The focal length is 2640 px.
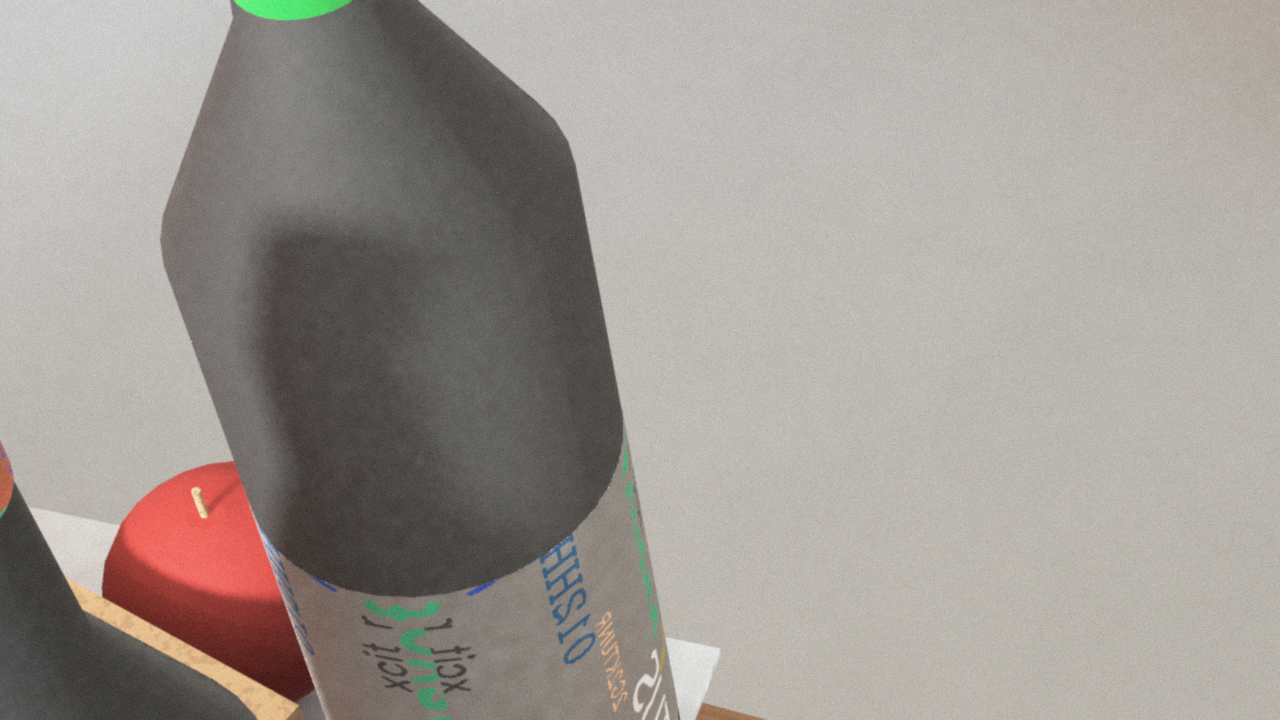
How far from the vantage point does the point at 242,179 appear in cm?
51.5

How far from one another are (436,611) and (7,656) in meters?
0.146

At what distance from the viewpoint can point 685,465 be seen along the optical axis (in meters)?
1.592

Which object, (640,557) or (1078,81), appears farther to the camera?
(1078,81)

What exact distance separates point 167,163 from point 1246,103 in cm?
73.5

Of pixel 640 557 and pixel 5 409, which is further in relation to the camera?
pixel 5 409

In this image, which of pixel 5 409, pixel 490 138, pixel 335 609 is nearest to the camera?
pixel 490 138

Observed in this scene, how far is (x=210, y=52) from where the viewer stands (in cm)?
191.0

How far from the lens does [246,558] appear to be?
0.711 m

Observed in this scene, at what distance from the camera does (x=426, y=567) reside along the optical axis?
0.570 metres

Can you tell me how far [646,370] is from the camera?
1649mm

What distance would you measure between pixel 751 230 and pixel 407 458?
1.188 metres

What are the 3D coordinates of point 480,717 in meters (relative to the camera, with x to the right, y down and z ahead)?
(-0.037, 0.083, 0.611)

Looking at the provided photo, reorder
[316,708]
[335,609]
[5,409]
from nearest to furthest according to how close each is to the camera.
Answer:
[335,609]
[316,708]
[5,409]

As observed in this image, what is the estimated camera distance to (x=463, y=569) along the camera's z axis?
0.572m

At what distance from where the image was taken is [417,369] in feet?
1.724

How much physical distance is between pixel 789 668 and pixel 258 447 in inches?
37.53

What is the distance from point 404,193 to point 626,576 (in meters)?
0.139

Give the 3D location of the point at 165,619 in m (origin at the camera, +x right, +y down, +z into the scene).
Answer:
(-0.127, 0.070, 0.710)

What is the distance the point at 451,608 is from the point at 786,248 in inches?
44.90

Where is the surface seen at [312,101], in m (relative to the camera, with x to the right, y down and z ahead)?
(-0.062, -0.049, 0.504)

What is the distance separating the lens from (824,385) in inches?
63.87

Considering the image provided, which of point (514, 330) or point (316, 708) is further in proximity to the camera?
point (316, 708)
